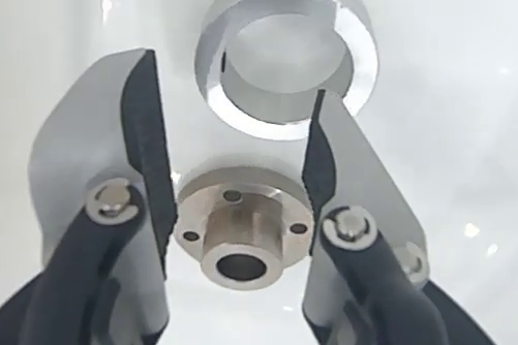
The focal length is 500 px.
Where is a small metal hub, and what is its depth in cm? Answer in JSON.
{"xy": [241, 232], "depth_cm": 17.1}
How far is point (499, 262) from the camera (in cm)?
20.3
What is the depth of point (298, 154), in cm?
17.6
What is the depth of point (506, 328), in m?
0.23
